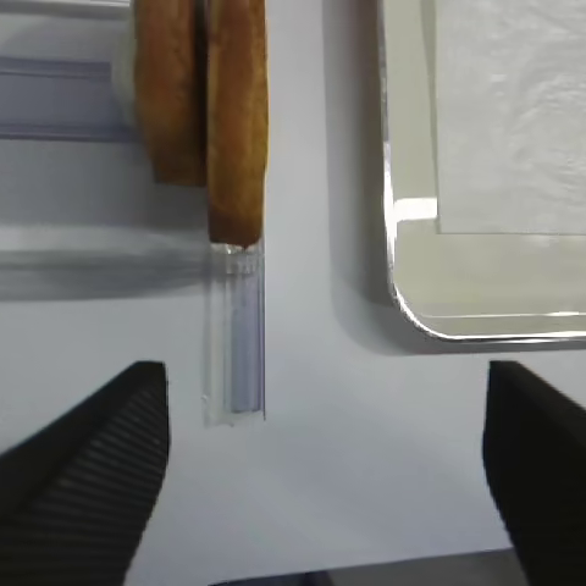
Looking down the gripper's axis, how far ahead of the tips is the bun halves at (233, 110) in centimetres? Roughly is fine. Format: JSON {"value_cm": 8}
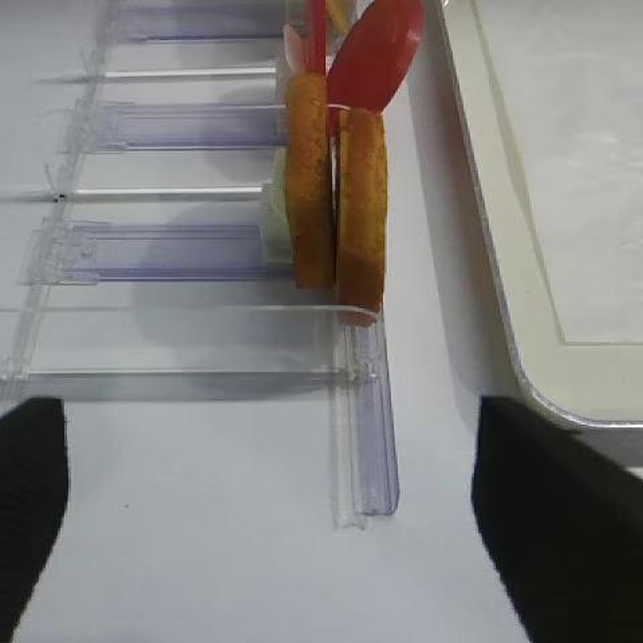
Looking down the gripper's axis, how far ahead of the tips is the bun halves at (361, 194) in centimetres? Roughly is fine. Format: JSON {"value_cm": 14}
